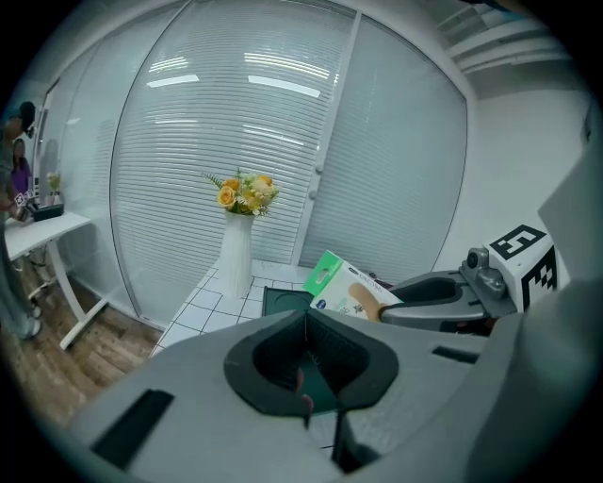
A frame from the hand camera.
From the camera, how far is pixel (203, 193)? 20 in.
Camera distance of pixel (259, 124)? It's roughly 18 in from the lens.
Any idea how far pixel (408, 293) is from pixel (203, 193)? ~28 in
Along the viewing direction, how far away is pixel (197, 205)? 20 in.
